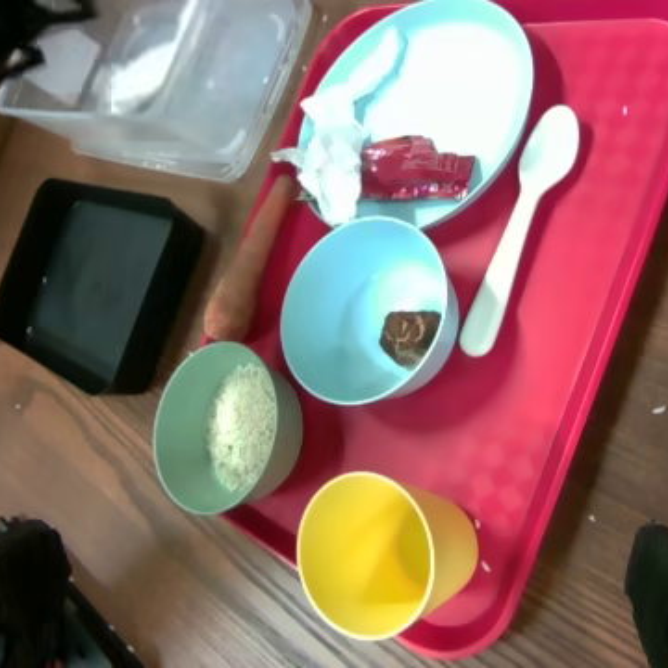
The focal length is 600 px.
<question>Estimate how far the white spoon at 553,145 sits to the left or right of the gripper tips.</question>
<answer>right 4.9 in</answer>
<question>Should the hand be moved left or right to match up with the green bowl at 190,483?</question>
<answer>left</answer>
<question>Teleop check — nudging the hand 5 in forward, would it still be short of the green bowl at 190,483? True or false?</question>
<answer>true</answer>
<question>I'd like the distance from the camera to the white spoon at 553,145.</question>
<answer>14.3 in</answer>
<question>right shift needed to reach the red wrapper at 409,173? True or false?</question>
<answer>true</answer>
<question>How far does the hand have to reach forward to get level with the red tray at 479,435?</question>
<answer>8.9 in</answer>
<question>What's the camera depth reading for the red wrapper at 409,173?</question>
<answer>16.0 in</answer>
